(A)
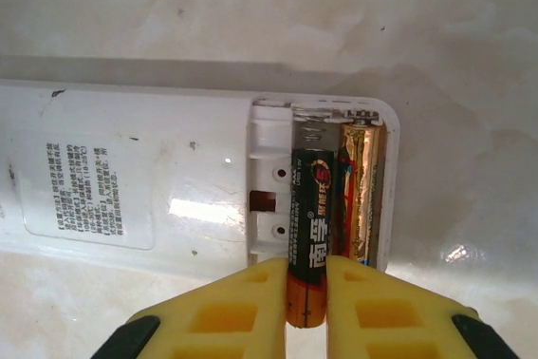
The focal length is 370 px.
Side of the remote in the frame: left.
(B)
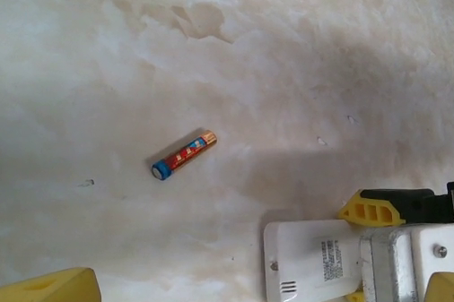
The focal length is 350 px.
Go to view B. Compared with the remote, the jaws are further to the left in the image.
